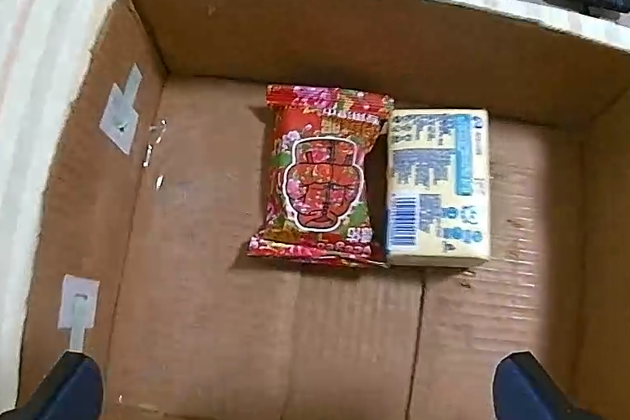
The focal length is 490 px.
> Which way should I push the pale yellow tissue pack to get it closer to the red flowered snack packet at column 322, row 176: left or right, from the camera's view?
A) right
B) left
B)
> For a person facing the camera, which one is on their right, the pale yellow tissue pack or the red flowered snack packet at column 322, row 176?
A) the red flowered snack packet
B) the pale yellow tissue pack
A)
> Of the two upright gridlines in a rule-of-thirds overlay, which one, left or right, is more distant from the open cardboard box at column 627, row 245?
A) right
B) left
B)
